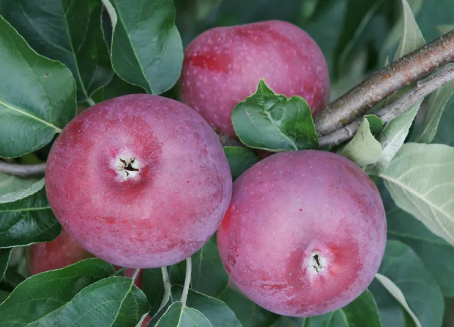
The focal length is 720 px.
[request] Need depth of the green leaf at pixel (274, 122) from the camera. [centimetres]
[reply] 32
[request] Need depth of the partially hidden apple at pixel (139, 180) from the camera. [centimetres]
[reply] 27
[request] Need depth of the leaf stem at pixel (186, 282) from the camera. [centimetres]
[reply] 32
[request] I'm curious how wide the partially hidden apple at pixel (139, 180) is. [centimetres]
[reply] 7
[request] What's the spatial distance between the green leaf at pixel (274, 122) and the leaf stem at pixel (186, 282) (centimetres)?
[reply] 8
